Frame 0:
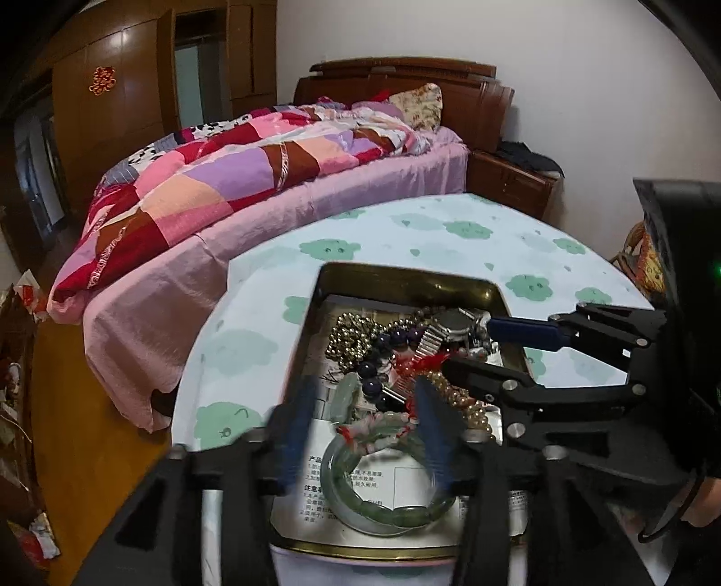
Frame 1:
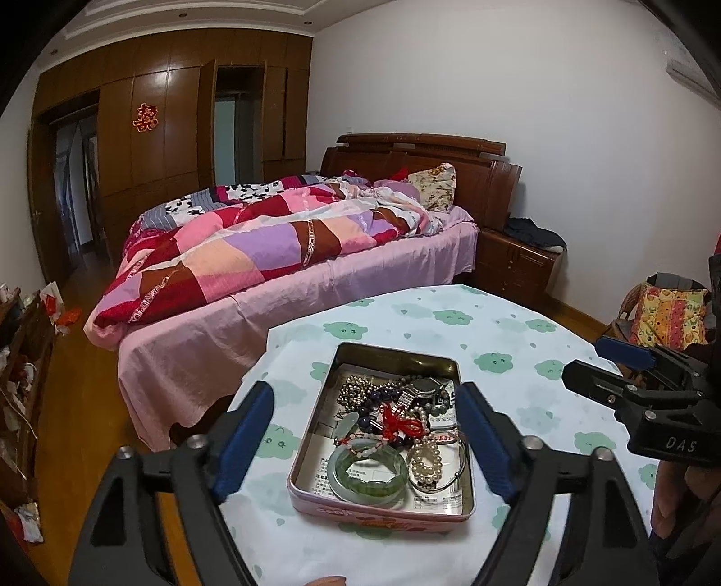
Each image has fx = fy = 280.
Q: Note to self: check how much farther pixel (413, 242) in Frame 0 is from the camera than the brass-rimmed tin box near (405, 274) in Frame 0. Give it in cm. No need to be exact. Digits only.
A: 10
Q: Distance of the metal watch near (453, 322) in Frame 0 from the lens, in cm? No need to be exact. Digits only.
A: 21
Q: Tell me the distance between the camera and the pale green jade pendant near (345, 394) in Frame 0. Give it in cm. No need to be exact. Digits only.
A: 18
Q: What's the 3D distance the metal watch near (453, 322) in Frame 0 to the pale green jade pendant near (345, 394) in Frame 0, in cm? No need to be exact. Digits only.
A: 10
